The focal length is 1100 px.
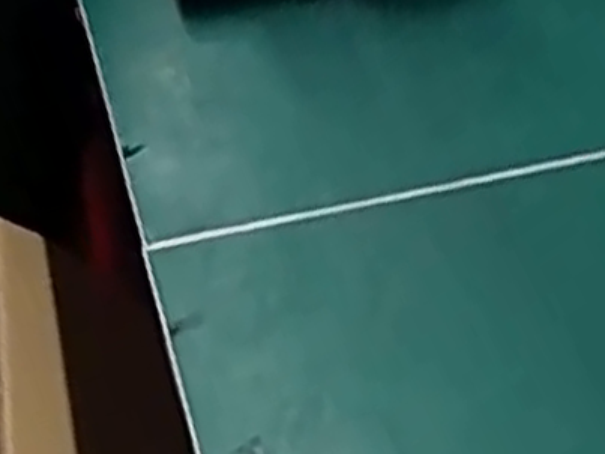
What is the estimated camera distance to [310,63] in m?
0.630

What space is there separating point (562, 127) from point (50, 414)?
711 mm

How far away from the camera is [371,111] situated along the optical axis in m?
0.584

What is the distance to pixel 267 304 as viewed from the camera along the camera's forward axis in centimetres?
48.2

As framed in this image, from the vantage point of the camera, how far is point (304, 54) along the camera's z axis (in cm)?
64.1

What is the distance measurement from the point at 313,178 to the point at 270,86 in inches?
3.96

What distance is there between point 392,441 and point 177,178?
0.203 metres

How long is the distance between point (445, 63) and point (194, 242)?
7.45 inches

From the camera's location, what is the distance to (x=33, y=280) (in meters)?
1.029

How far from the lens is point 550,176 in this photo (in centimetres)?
54.4

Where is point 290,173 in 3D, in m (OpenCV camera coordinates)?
(-0.006, -0.026, 0.550)

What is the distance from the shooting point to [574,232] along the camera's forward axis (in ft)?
1.652

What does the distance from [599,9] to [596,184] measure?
168 mm

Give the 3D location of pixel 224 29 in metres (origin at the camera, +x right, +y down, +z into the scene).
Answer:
(-0.047, -0.120, 0.678)

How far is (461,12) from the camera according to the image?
2.157 ft

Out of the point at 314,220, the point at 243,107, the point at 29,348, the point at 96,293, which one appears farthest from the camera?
the point at 29,348

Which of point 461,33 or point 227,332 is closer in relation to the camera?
point 227,332

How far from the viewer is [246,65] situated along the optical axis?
65.0 cm

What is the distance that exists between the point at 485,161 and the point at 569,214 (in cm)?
5.2

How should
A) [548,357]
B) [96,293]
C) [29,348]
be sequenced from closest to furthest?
[548,357] < [96,293] < [29,348]

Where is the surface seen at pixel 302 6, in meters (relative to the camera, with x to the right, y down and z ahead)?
(0.000, -0.133, 0.675)

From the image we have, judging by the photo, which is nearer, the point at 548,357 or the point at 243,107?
the point at 548,357
